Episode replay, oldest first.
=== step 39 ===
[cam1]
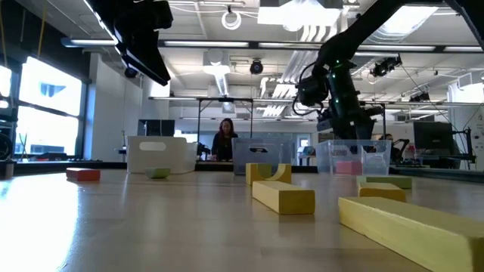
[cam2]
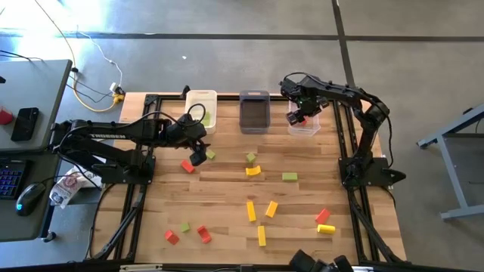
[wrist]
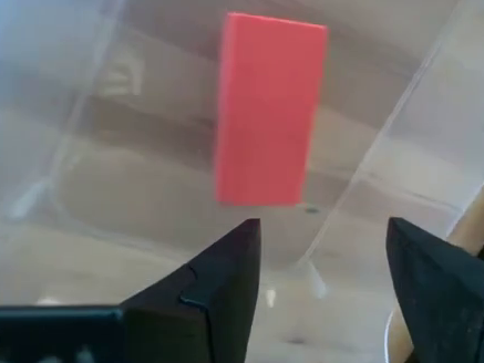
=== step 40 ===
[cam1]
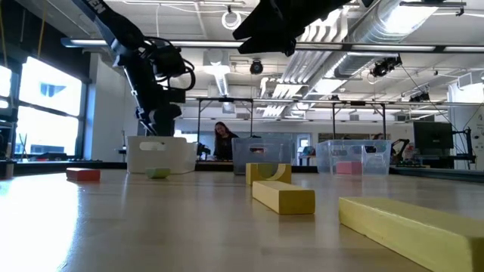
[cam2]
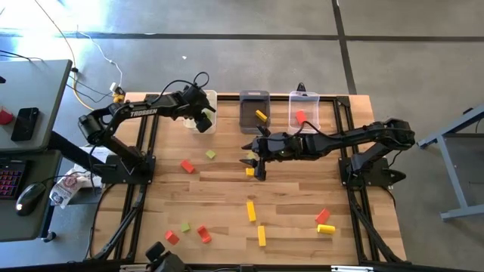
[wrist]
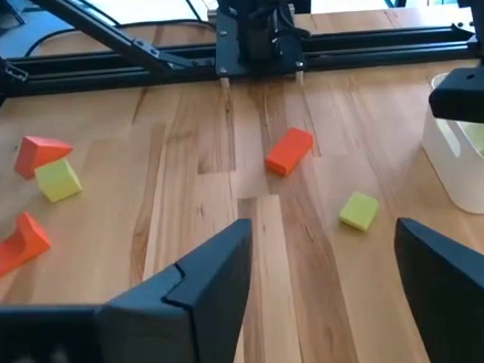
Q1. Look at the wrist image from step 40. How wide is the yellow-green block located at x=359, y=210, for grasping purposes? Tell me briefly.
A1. About 1.2 inches.

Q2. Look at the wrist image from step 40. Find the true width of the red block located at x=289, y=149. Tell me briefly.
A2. About 1.4 inches.

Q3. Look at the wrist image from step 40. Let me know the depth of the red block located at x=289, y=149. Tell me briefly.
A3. It's roughly 16.3 inches from the lens.

